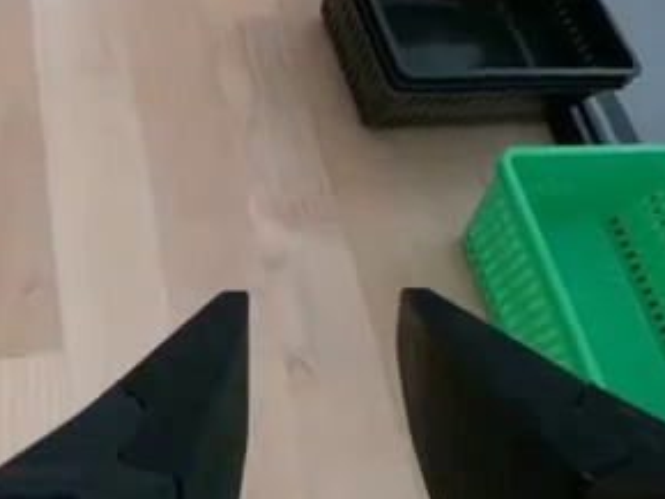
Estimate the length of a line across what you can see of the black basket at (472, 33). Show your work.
Real span: about 16.3 cm
Opposite edges: (323, 18), (608, 18)
Span in the image = 608 - 323 = 285 px
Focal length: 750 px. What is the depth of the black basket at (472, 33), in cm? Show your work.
Distance from the camera = focal length * real span / span in the image = 750 * 16.3 / 285 = 42.9 cm
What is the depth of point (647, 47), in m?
1.901
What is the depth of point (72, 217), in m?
0.331
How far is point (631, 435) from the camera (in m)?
0.064
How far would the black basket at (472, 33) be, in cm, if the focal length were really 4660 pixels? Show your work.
Distance from the camera = focal length * real span / span in the image = 4660 * 16.3 / 285 = 266.5 cm
